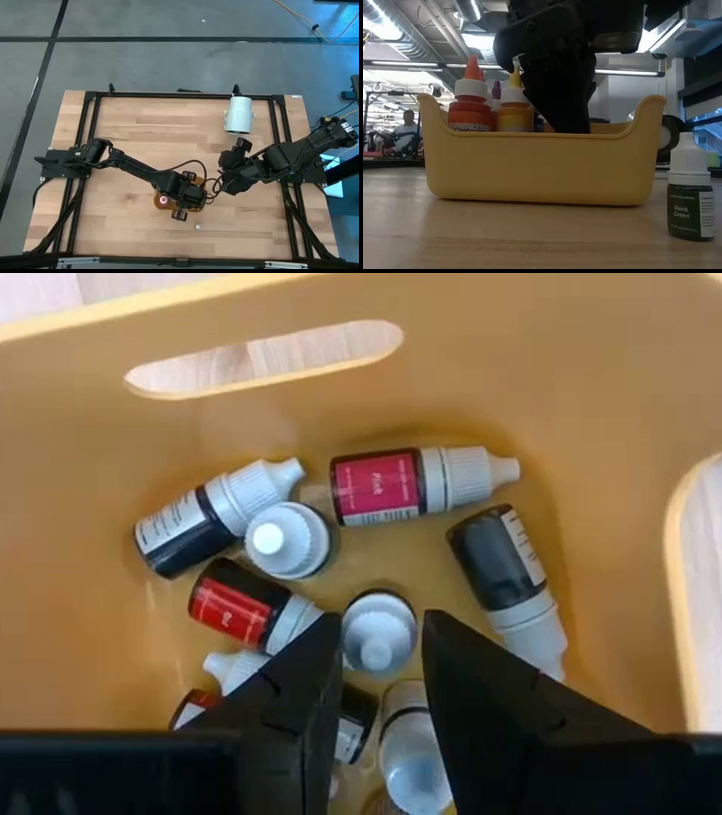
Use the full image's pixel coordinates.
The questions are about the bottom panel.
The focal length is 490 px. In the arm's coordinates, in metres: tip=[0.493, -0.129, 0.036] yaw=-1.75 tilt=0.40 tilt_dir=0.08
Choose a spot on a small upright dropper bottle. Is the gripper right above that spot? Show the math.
Small upright dropper bottle: pixel (377, 631)
Going straight down, the gripper lands at: (388, 633)
Gap right in the image: about -0.002 m
Gap up in the image: about 0.001 m
Image right, in the arm's axes = (cos(yaw), sin(yaw)) = (cos(-1.75), sin(-1.75)) = (-0.178, -0.984)
Image up, in the arm's axes = (-sin(yaw), cos(yaw)) = (0.984, -0.178)
Move = gap right * image right + gap up * image up = -0.002 * (-0.178, -0.984) + 0.001 * (0.984, -0.178) = (0.001, 0.002) m
Target = tip + move = (0.493, -0.129) + (0.001, 0.002) = (0.494, -0.127) m
Distance to move = sqrt(0.001^2 + 0.002^2) = 0.002 m
Lined up (within 0.02 m)? 0.002 < 0.02, so yes
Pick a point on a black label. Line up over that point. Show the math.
Black label: pixel (207, 518)
Going straight down, the gripper lands at: (388, 633)
Gap right in the image: about -0.048 m
Gap up in the image: about 0.028 m
Image right, in the arm's axes = (cos(yaw), sin(yaw)) = (cos(-1.75), sin(-1.75)) = (-0.178, -0.984)
Image up, in the arm's axes = (-sin(yaw), cos(yaw)) = (0.984, -0.178)
Move = gap right * image right + gap up * image up = -0.048 * (-0.178, -0.984) + 0.028 * (0.984, -0.178) = (0.036, 0.042) m
Target = tip + move = (0.493, -0.129) + (0.036, 0.042) = (0.529, -0.087) m
Distance to move = sqrt(0.036^2 + 0.042^2) = 0.055 m
Lined up to begin with (within 0.02 m)? 0.055 >= 0.02, so no
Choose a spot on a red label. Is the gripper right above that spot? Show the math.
Red label: pixel (245, 605)
Going straight down, the gripper lands at: (388, 633)
Gap right in the image: about -0.038 m
Gap up in the image: about 0.005 m
Image right, in the arm's axes = (cos(yaw), sin(yaw)) = (cos(-1.75), sin(-1.75)) = (-0.178, -0.984)
Image up, in the arm's axes = (-sin(yaw), cos(yaw)) = (0.984, -0.178)
Move = gap right * image right + gap up * image up = -0.038 * (-0.178, -0.984) + 0.005 * (0.984, -0.178) = (0.012, 0.037) m
Target = tip + move = (0.493, -0.129) + (0.012, 0.037) = (0.505, -0.092) m
Distance to move = sqrt(0.012^2 + 0.037^2) = 0.039 m
Lined up (within 0.02 m)? 0.039 >= 0.02, so no
